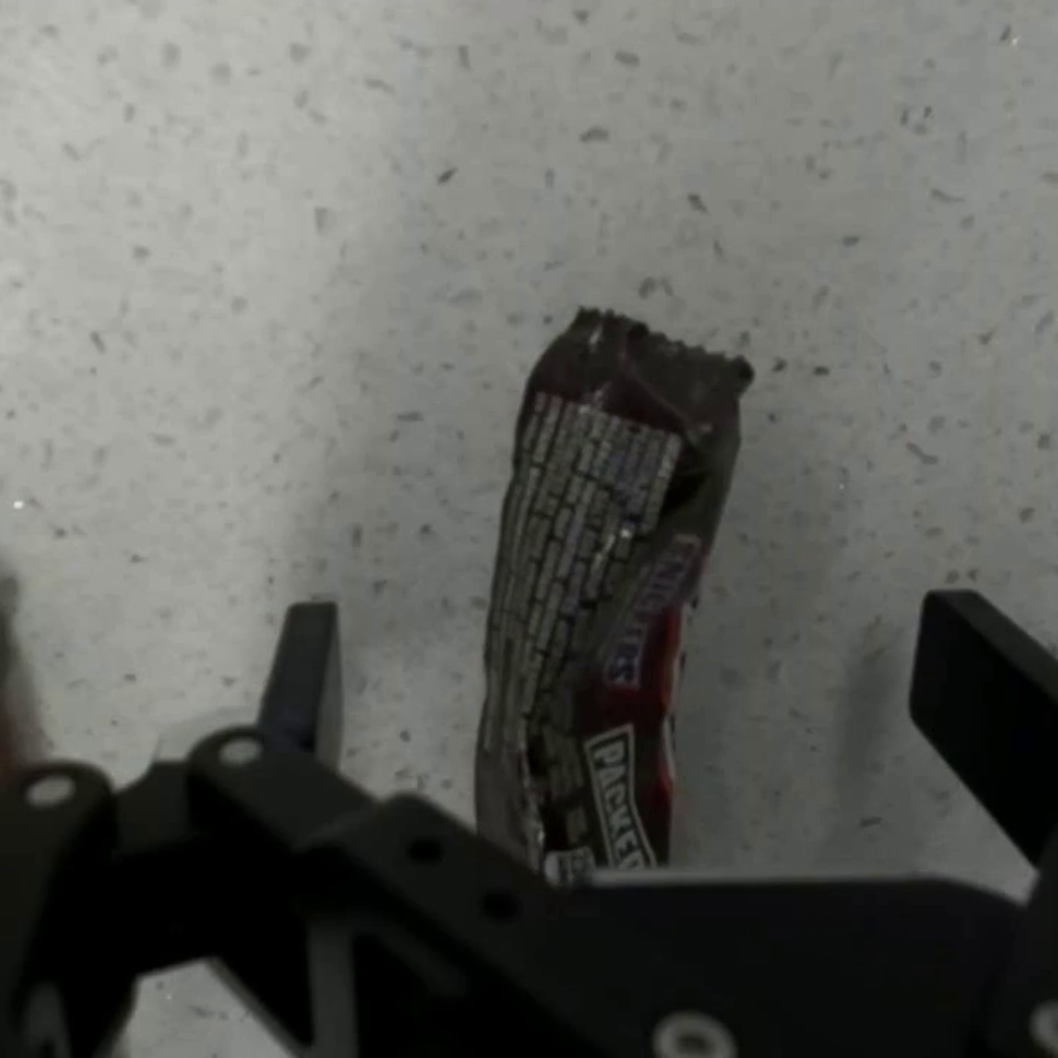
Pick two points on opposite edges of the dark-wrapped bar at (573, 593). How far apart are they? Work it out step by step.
Real size: about 2.7 cm
Edges: (492, 580), (686, 613)
Size in pixels = sqrt((686 - 492)^2 + (613 - 580)^2) = 197 px
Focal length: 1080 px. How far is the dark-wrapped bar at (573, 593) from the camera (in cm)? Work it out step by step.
Depth = focal length * real size / size in pixels = 1080 * 2.7 / 197 = 14.8 cm
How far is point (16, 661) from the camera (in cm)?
17.4
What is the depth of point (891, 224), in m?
0.158
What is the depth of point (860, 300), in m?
0.161
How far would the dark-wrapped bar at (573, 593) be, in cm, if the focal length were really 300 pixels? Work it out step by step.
Depth = focal length * real size / size in pixels = 300 * 2.7 / 197 = 4.1 cm
